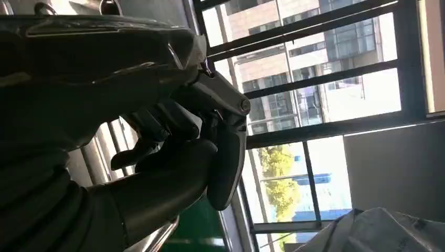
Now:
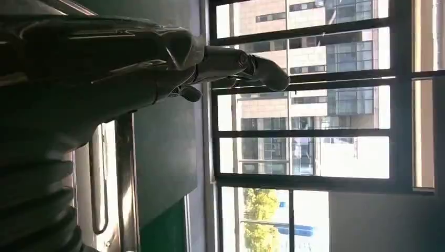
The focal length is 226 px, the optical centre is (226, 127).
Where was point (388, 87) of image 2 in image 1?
[390, 14]
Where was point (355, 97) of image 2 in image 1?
[354, 36]
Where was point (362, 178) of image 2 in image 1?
[373, 116]
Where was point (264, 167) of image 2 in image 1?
[273, 126]
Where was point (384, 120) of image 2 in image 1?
[389, 52]
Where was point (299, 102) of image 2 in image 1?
[297, 53]
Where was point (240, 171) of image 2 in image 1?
[250, 133]
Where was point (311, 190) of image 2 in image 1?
[324, 137]
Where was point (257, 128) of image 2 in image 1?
[259, 89]
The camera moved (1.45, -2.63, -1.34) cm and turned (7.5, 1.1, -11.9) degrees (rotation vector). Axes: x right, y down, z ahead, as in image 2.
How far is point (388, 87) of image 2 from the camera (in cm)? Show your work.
Match in image 1: (390, 14)
Lens distortion: small
Corrected for the turn = (390, 14) rotated by (-7.5, -1.1, 11.9) degrees = (392, 83)
Parallax in x = 392 - 388 = 4 px, too small to triangulate
Estimated depth ~ 166.6 cm
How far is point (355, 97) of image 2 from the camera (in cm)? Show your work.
Match in image 1: (354, 36)
Lens distortion: small
Corrected for the turn = (354, 36) rotated by (-7.5, -1.1, 11.9) degrees = (356, 96)
Parallax in x = 356 - 355 = 1 px, too small to triangulate
Estimated depth ~ 175.5 cm
